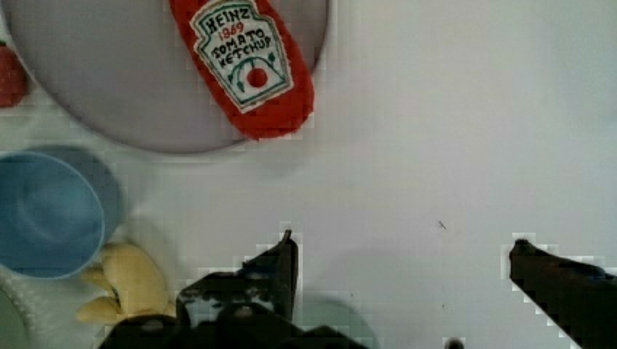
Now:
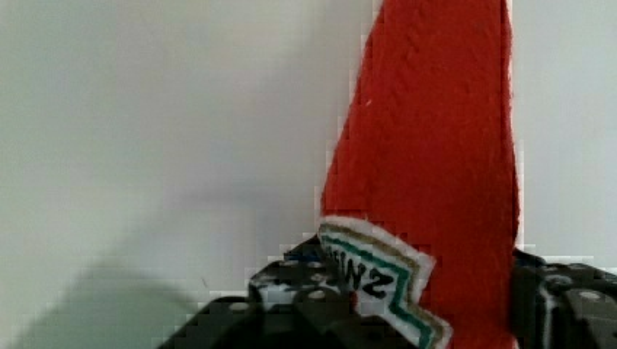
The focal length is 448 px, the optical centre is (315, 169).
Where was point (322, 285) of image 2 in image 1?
on the gripper
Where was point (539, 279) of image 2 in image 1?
on the gripper
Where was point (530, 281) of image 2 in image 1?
on the gripper
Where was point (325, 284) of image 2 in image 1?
on the gripper
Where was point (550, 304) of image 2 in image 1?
on the gripper
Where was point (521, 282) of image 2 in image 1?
on the gripper
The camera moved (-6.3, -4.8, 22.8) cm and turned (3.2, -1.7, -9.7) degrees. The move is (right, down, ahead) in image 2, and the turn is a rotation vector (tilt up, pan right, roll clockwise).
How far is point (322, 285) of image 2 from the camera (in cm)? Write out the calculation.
Same point in image 1: it moves with the camera, so can't triangulate
Estimated depth ≈ 11.4 cm
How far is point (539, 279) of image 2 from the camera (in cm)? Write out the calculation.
Same point in image 1: it moves with the camera, so can't triangulate
Estimated depth ≈ 12.6 cm
